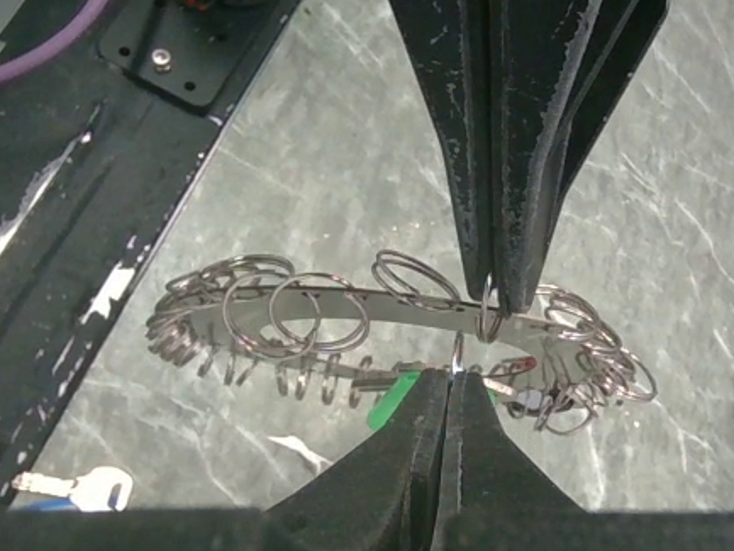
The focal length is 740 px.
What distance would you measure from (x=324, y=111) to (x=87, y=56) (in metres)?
0.138

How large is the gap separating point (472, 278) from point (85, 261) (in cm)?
32.0

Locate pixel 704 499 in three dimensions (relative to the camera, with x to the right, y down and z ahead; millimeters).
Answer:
(232, 155, 475)

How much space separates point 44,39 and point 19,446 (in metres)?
0.226

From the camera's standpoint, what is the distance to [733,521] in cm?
3.1

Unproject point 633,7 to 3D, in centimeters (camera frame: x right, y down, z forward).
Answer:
(5.2, -5.2, 13.9)

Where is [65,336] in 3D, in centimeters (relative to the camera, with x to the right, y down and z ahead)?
(-15.6, 3.2, 41.2)

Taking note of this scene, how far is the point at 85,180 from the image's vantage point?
43.6 centimetres

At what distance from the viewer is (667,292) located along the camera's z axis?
513 millimetres

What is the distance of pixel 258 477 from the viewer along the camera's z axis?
0.415 m

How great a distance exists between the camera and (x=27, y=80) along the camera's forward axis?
1.452ft

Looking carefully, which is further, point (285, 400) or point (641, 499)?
point (641, 499)

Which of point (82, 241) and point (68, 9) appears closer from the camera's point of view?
point (82, 241)

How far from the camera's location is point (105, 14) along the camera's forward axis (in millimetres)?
465

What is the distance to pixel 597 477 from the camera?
46.1 cm

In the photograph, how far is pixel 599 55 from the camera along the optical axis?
0.450 ft

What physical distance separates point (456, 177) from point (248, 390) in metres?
0.309

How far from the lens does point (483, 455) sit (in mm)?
96

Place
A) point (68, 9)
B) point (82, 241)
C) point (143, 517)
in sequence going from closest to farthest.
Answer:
point (143, 517), point (82, 241), point (68, 9)

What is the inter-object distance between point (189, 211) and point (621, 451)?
313 millimetres

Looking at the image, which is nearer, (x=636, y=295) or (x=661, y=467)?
(x=661, y=467)

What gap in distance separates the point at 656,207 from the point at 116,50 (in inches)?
14.85

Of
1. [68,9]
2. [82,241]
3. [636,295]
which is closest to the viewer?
[82,241]
